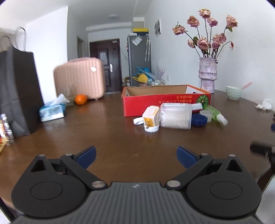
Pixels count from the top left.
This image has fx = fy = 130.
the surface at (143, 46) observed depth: 112.6 inches.
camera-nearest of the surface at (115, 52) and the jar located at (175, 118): The jar located at (175, 118).
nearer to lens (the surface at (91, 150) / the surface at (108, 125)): The surface at (91, 150).
